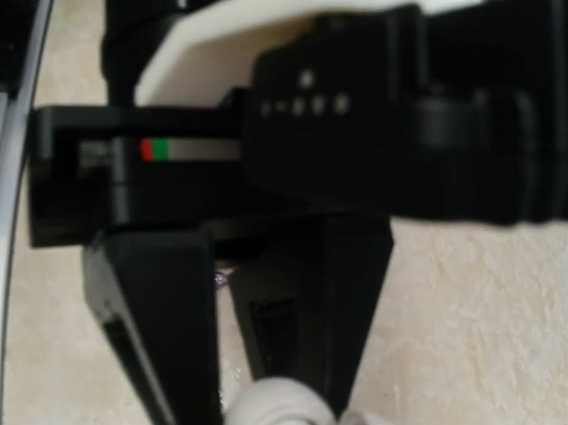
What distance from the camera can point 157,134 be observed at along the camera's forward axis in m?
0.108

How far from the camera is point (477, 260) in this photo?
0.495 meters

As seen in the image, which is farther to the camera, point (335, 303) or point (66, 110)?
point (335, 303)

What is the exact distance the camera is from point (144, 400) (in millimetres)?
133

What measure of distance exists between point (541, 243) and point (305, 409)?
1.716 feet

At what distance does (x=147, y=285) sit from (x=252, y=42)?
5.1cm

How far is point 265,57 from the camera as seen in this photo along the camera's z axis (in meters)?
0.071

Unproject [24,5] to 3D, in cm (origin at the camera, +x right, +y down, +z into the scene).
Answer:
(-22.4, -17.8, 40.3)

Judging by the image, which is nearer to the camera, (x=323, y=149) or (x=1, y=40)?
(x=323, y=149)

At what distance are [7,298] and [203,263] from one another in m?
0.278

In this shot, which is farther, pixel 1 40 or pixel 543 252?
pixel 543 252

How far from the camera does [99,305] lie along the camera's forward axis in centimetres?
13.3

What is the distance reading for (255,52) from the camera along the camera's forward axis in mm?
84

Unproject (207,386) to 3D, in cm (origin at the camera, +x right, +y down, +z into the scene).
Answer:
(-1.6, 3.7, 10.6)

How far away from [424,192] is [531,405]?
19.22 inches

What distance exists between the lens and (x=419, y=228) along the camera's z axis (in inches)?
19.03

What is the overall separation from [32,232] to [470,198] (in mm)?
104

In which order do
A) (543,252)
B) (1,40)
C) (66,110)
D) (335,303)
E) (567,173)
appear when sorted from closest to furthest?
(567,173) < (66,110) < (335,303) < (1,40) < (543,252)

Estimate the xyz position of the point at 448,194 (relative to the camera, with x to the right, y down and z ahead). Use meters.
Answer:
(0.014, -0.002, 0.045)

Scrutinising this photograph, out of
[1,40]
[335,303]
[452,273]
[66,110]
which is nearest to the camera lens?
[66,110]

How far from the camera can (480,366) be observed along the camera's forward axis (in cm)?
44.0

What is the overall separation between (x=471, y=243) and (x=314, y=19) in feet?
1.564

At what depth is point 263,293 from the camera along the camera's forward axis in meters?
0.148
